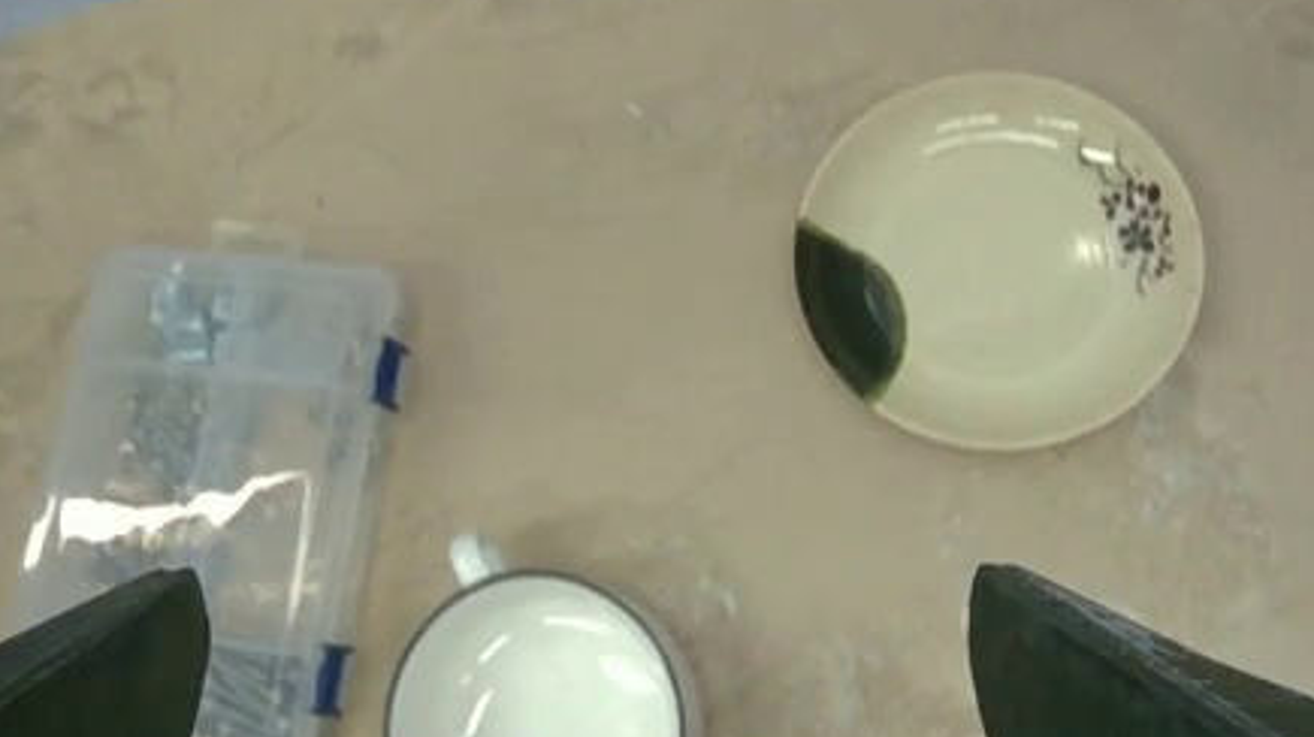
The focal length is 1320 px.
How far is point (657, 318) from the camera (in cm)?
54.1
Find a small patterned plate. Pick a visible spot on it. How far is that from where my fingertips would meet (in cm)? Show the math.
Where the fingertips would meet: pixel (576, 585), depth ≈ 14.6 cm
Small patterned plate: pixel (995, 222), depth ≈ 51.9 cm
Ahead = object depth - fingertip depth = 51.9 - 14.6 = 37.3 cm
Right of the fingertips ≈ 16.0 cm
Down from the fingertips ≈ -5.2 cm
Straight-line distance = √(ahead² + right² + down²) = √(37.3² + 16.0² + (-5.2)²) = 40.9 cm
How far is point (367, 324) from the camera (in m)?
0.53
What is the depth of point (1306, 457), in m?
0.47
